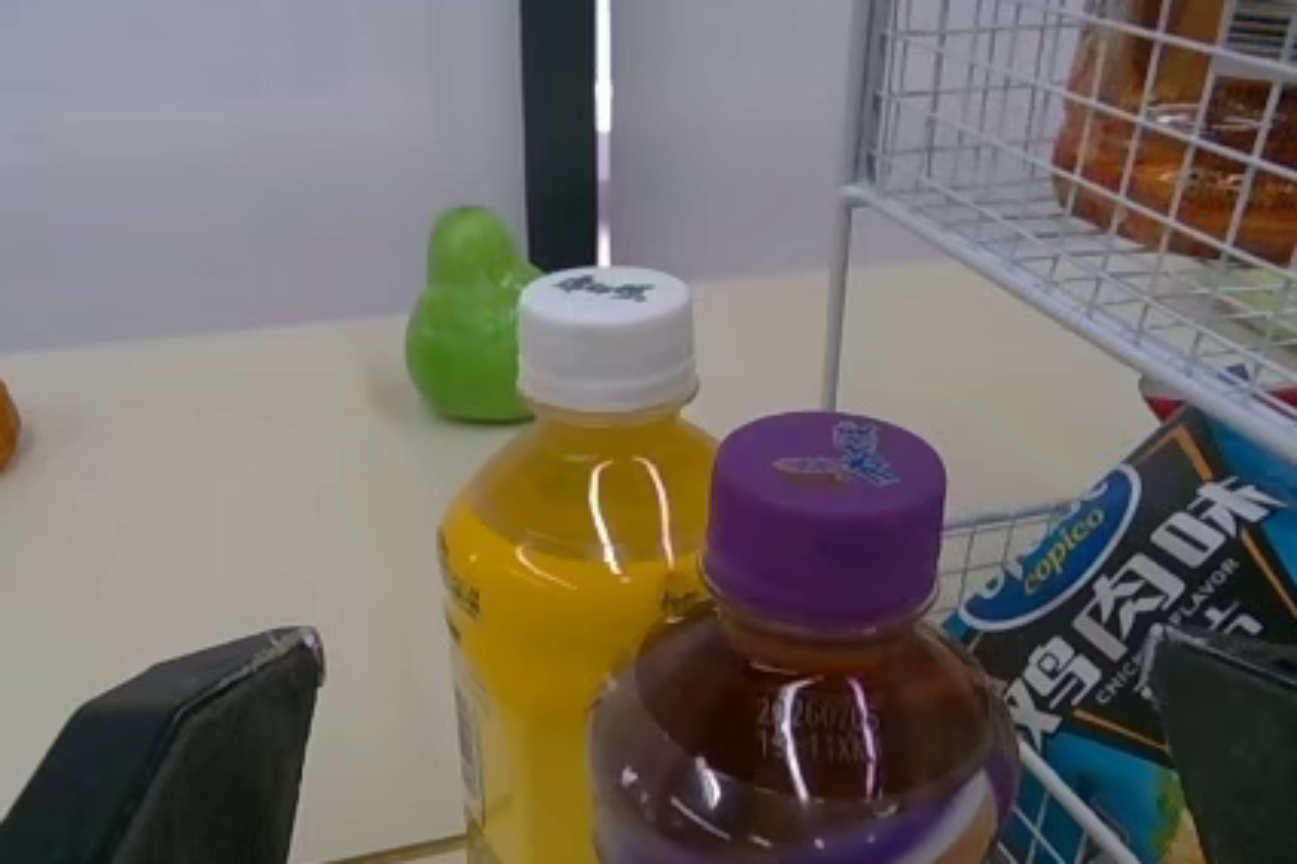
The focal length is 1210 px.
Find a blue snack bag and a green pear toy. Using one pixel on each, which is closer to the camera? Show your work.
Blue snack bag: pixel (1203, 532), depth ≈ 24.7 cm
Green pear toy: pixel (465, 312), depth ≈ 49.1 cm
Compare the depths: 24.7 < 49.1
Answer: blue snack bag
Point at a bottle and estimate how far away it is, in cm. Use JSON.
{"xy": [804, 755], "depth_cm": 15.3}
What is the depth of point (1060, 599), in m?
0.267
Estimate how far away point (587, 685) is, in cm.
20.6
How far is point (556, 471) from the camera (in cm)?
20.7
